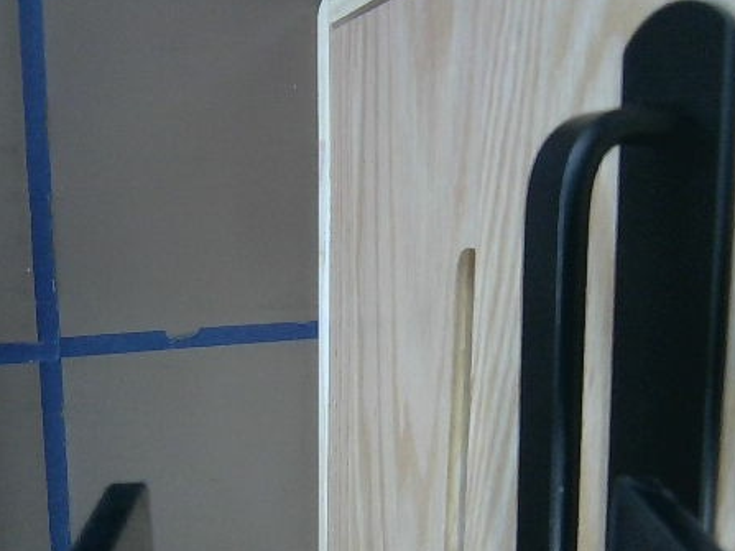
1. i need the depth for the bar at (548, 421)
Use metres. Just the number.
0.151
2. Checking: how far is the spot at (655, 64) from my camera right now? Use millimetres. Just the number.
174
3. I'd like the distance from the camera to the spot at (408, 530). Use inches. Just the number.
12.1
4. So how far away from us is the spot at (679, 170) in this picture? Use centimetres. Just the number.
16.7
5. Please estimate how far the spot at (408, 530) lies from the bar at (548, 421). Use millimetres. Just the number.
173
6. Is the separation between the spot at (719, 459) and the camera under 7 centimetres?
No
